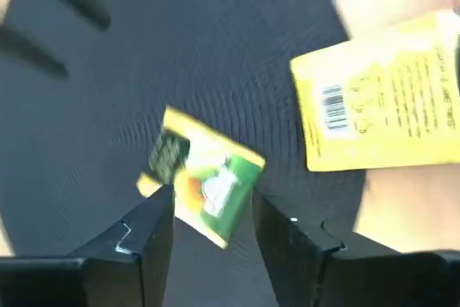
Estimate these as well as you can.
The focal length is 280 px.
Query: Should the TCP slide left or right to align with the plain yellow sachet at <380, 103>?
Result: right
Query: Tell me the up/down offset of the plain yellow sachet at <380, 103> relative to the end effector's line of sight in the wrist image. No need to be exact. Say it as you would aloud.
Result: up by three centimetres
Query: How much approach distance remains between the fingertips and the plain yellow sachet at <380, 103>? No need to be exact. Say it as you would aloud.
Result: three centimetres
